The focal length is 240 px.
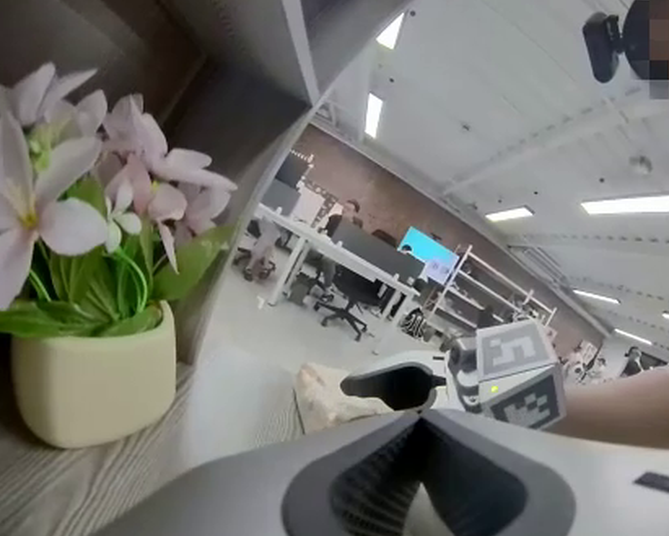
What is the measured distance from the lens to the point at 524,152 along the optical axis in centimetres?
203.0

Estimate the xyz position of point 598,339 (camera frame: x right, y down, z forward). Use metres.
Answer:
(5.624, 1.487, 3.210)

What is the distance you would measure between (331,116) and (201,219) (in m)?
4.928

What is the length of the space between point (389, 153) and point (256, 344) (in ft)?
13.819

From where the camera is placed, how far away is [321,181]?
478.1cm

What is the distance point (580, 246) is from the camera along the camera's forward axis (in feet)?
8.690

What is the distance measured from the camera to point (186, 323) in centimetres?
24.0

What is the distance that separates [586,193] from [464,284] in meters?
2.682

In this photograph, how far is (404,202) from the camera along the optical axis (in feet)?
15.047

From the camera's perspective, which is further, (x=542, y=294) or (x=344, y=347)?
(x=542, y=294)

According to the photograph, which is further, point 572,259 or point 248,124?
point 572,259

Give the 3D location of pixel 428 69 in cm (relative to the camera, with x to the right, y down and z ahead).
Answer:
(84.4, -214.4, 212.2)

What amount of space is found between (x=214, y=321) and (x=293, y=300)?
1055 mm

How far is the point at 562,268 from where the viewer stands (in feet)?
12.164

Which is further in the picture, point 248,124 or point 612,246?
point 612,246

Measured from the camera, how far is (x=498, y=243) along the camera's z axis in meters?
4.288

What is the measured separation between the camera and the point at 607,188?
61.48 inches

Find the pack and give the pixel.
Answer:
(314, 390)
